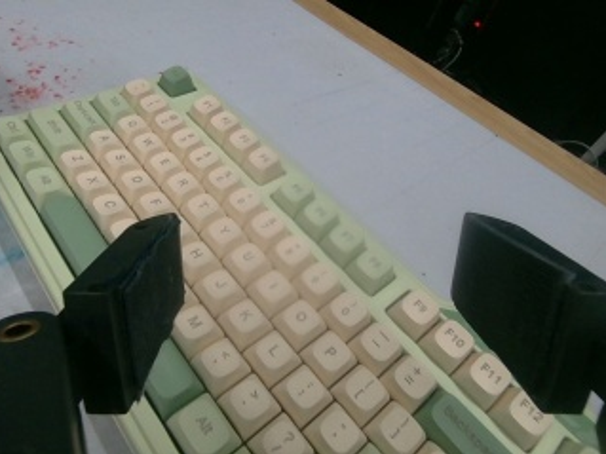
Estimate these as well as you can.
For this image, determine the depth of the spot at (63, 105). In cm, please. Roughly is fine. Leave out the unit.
23
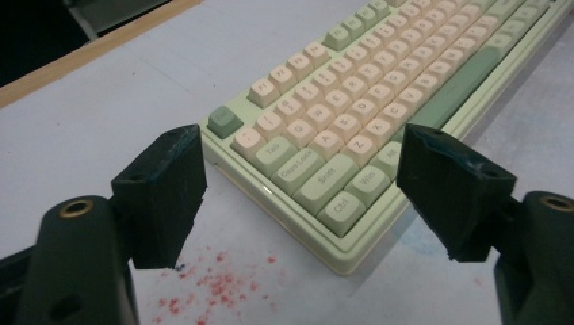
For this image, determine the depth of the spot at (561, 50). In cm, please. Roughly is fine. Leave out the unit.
25
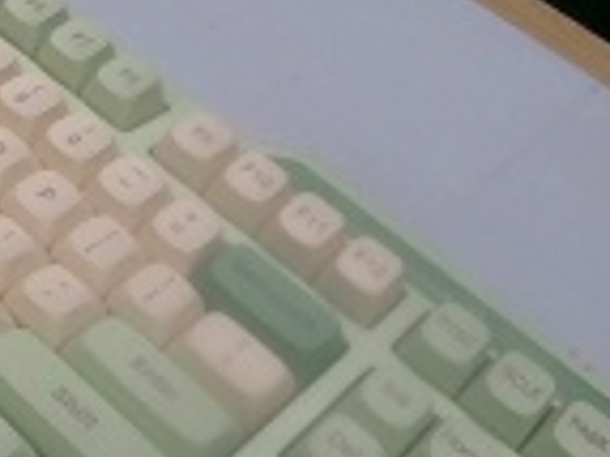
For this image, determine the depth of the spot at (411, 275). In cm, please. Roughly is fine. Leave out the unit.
25
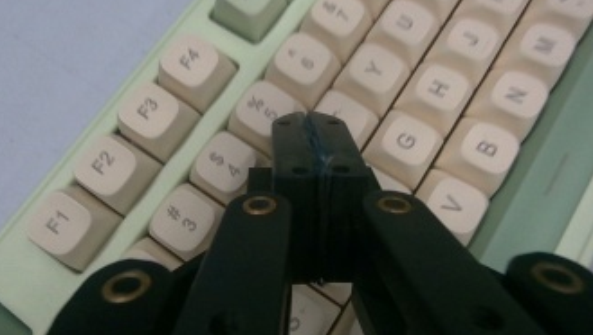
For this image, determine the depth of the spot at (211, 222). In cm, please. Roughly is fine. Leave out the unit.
10
